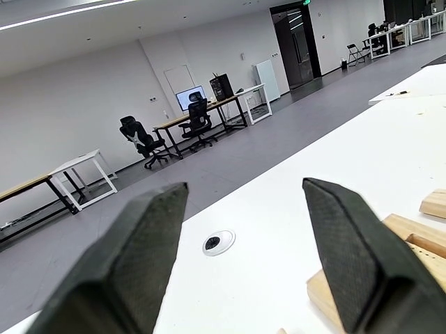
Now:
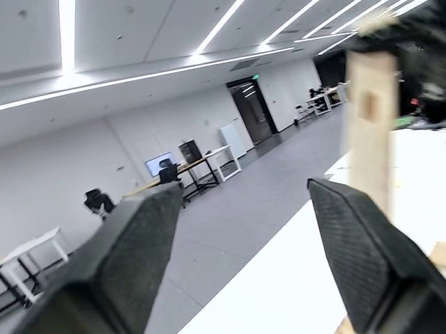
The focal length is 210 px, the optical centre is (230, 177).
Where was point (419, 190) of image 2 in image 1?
out of view
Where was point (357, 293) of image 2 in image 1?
on the gripper
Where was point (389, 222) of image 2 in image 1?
on the gripper
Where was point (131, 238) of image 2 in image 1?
on the gripper
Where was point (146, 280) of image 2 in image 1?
on the gripper
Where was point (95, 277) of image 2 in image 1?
on the gripper
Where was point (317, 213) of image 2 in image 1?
on the gripper
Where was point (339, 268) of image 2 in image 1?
on the gripper
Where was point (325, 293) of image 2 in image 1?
hidden
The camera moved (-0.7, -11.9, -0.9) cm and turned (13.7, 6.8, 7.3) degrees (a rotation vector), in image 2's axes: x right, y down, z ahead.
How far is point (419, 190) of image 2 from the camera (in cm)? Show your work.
In image 1: out of view, so can't triangulate
Depth ≈ 53.4 cm
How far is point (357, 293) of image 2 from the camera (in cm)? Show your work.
In image 1: it moves with the camera, so can't triangulate
Depth ≈ 6.5 cm
